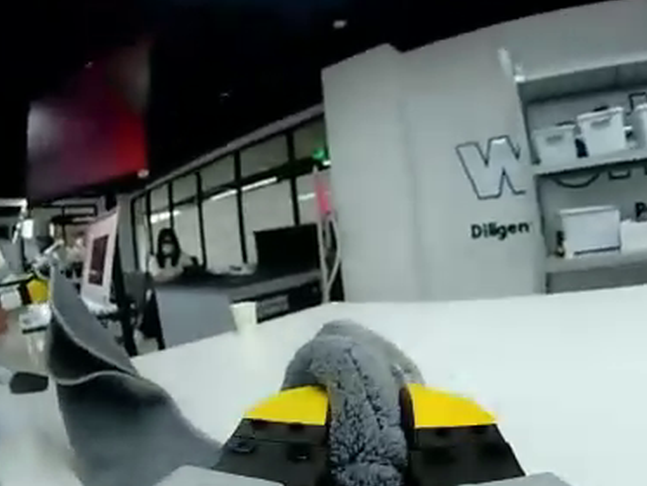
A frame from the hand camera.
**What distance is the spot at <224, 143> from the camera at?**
Roughly 4.99 m

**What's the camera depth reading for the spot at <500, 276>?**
Roughly 2.55 m

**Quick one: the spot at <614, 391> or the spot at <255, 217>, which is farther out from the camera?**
The spot at <255, 217>

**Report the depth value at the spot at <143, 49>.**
Roughly 0.75 m

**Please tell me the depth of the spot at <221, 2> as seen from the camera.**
Roughly 2.10 m

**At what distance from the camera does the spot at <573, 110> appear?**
Roughly 2.07 m

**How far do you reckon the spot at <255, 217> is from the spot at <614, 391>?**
Roughly 4.68 m

